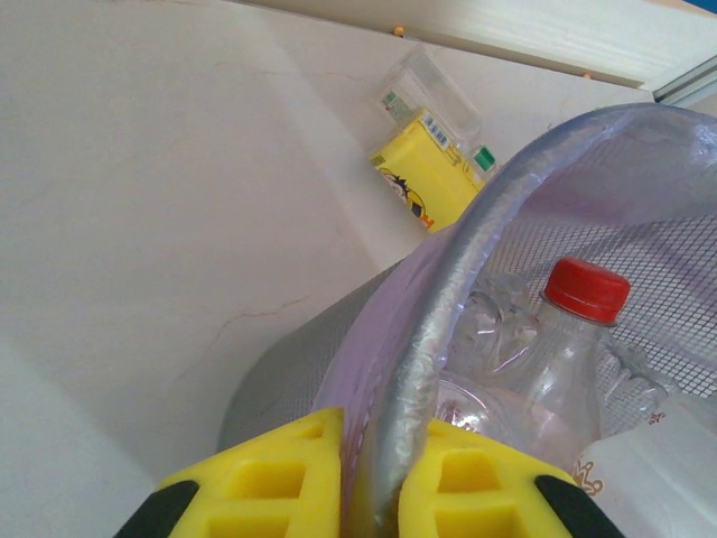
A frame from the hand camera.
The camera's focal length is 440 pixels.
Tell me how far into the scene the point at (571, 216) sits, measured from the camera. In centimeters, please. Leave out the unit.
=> 17.9
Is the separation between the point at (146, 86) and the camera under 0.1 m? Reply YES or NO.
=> NO
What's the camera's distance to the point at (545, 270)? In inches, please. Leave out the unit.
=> 7.8
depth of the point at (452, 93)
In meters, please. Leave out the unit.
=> 0.423
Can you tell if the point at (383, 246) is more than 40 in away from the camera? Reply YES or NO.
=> NO
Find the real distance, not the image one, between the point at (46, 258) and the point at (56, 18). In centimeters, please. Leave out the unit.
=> 18.7
